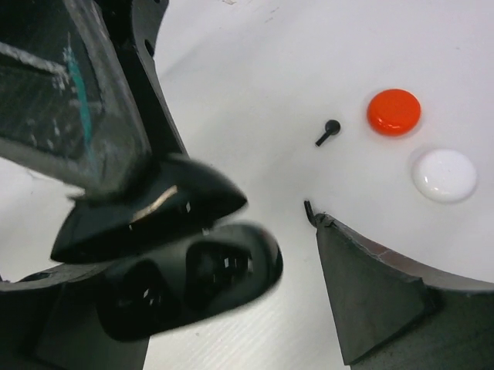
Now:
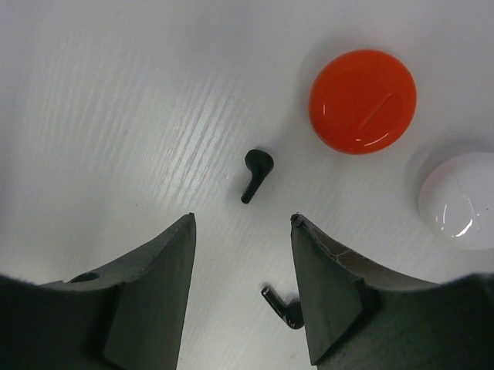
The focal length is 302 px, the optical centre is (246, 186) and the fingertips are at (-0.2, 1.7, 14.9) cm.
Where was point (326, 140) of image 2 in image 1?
[372, 126]
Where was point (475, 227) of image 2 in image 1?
[444, 183]
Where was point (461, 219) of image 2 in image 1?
[437, 178]
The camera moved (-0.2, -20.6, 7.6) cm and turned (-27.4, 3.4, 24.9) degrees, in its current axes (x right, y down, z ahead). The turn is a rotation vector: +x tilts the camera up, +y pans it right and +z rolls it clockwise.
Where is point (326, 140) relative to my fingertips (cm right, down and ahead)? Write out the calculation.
In image 1: (372, 126)
Lens distortion: small
With the camera's turn undone = (372, 126) rotated by (27.4, -3.4, -24.9) degrees = (302, -111)
Shift in y = -111 - 140 = -251 px
Pixels from centre = -111 - 186 = -297 px
Depth = (focal length * move down - pixels from centre * move ahead) / shift = (302 * (-20.6) - (-297) * 7.6) / (-251) = (-6221.2 - (-2257.2)) / (-251) = -3964 / (-251) = 15.8 cm
Right of the camera = (x - centre x) * depth / focal length = (326 - 246) * 15.8 / 302 = 4.2 cm
Down from the camera = (y - centre y) * depth / focal length = (140 - 186) * 15.8 / 302 = -2.4 cm
From the fingertips = (right, down, depth) - fingertips = (4.2, -2.4, 15.8) - (-0.2, 1.7, 14.9) = (4.4, -4.1, 0.9) cm
Would closing now pinch that exact spot? no
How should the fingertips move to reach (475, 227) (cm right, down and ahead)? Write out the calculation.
In image 1: (444, 183)
Lens distortion: small
With the camera's turn undone = (444, 183) rotated by (27.4, -3.4, -24.9) degrees = (400, -67)
Shift in y = -67 - 227 = -294 px
Pixels from centre = -67 - 186 = -253 px
Depth = (focal length * move down - pixels from centre * move ahead) / shift = (302 * (-20.6) - (-253) * 7.6) / (-294) = (-6221.2 - (-1922.8)) / (-294) = -4298.4 / (-294) = 14.6 cm
Right of the camera = (x - centre x) * depth / focal length = (475 - 246) * 14.6 / 302 = 11.1 cm
Down from the camera = (y - centre y) * depth / focal length = (227 - 186) * 14.6 / 302 = 2.0 cm
From the fingertips = (right, down, depth) - fingertips = (11.1, 2.0, 14.6) - (-0.2, 1.7, 14.9) = (11.3, 0.3, -0.3) cm
Would closing now pinch that exact spot? no
